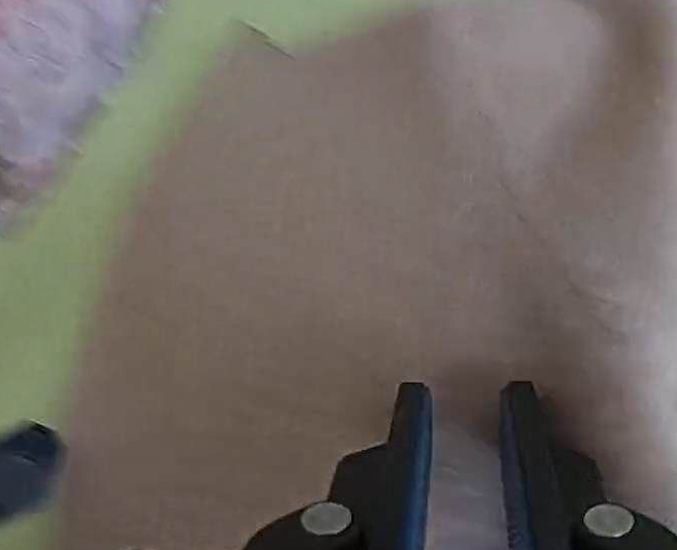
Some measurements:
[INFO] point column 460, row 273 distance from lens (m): 0.155
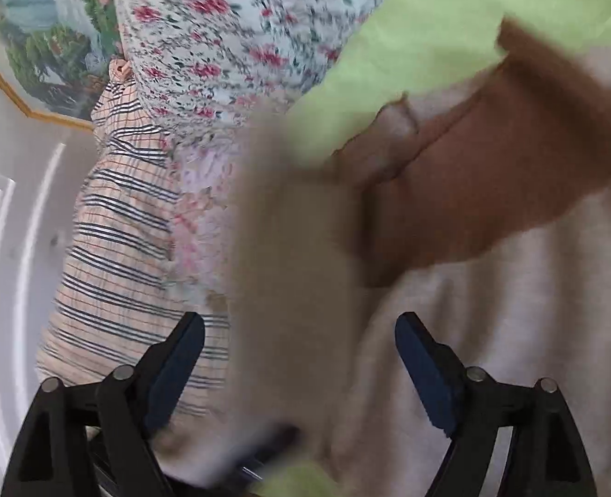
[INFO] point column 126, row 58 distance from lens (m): 0.590
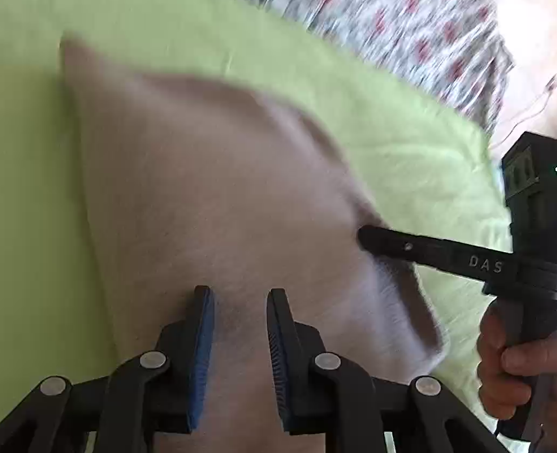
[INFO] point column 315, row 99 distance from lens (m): 0.447
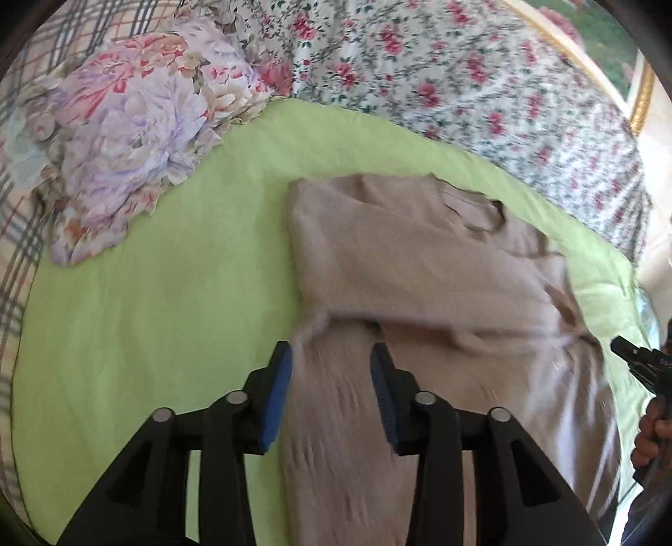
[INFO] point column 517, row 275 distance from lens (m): 0.304
